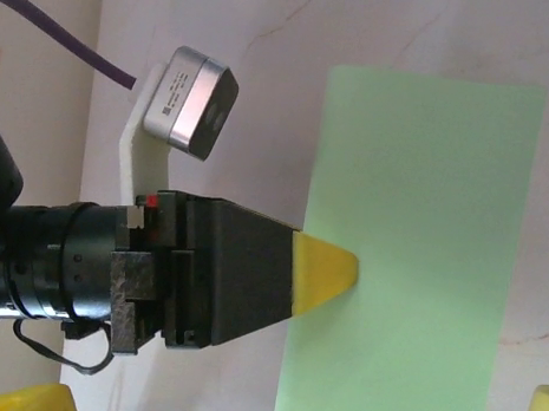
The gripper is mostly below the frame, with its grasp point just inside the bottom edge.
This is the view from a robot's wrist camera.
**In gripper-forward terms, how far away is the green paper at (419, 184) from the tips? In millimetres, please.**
157

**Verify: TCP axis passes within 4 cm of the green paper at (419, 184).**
Nope.

